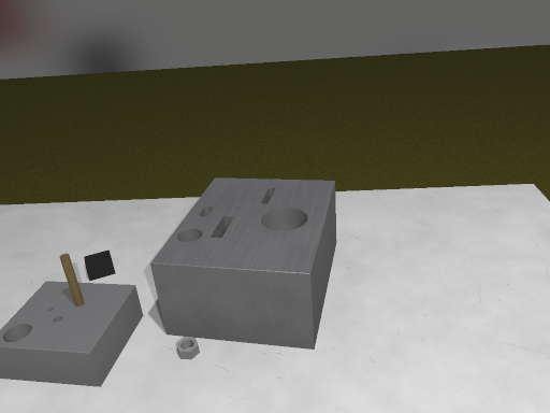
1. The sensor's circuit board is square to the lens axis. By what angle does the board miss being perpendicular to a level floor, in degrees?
28
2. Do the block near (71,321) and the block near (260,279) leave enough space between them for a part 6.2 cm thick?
No.
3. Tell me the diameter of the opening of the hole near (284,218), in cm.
4.2
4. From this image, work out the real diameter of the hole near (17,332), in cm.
2.1
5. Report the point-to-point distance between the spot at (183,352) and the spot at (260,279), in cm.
8.9
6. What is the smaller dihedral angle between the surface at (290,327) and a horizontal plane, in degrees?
90
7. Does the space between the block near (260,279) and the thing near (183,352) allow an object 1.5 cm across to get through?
No.
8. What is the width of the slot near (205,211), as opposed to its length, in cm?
0.9
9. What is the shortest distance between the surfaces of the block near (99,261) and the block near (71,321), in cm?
4.7
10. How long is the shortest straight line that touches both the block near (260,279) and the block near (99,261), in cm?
9.1
